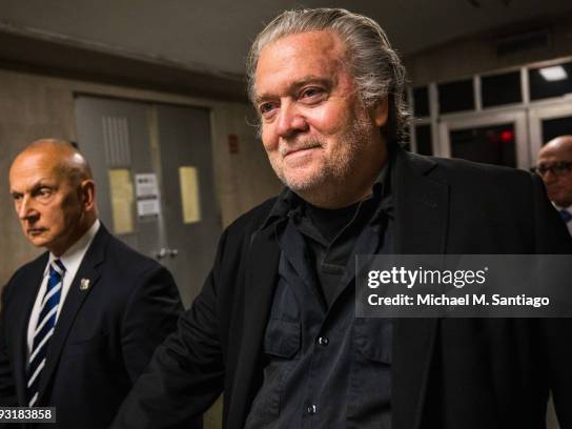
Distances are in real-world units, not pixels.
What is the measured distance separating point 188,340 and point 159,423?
20 centimetres

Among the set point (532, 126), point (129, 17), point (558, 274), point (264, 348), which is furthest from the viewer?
point (532, 126)

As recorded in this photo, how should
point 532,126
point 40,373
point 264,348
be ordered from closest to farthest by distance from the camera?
1. point 264,348
2. point 40,373
3. point 532,126

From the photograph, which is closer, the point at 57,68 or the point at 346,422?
the point at 346,422

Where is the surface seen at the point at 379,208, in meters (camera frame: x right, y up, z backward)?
(0.20, 0.01, -1.11)

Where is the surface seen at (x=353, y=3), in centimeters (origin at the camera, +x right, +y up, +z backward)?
(53, 164, -411)

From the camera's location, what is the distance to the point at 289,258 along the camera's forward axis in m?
1.17

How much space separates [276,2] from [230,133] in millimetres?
2387

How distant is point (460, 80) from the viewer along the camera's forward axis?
634cm

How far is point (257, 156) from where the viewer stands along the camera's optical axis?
6455 millimetres

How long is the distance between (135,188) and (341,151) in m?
4.07

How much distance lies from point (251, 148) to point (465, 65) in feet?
8.89

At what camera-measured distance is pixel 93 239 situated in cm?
179

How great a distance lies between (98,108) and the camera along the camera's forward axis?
4591 mm

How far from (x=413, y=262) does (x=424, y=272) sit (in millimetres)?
28

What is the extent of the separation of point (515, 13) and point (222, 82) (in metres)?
3.05

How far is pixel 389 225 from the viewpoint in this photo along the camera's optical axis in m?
1.10

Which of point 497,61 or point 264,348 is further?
point 497,61

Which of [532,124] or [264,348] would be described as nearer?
[264,348]

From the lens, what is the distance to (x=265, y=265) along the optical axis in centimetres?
121

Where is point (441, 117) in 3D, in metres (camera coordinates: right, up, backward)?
(1.92, 1.21, -6.54)

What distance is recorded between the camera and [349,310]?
1057 mm

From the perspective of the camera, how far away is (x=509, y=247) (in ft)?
3.19
